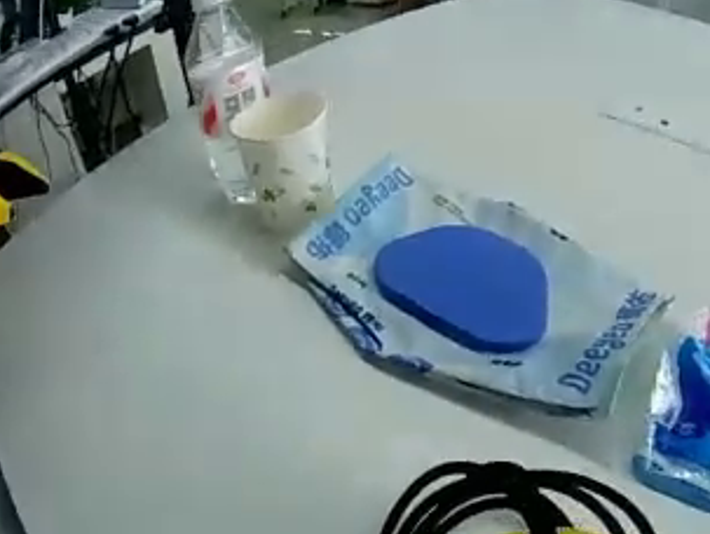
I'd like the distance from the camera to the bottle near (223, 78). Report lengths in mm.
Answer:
320
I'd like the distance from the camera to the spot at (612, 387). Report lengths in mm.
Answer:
184
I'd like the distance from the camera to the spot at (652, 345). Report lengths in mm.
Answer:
223
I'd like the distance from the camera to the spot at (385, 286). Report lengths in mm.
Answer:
279
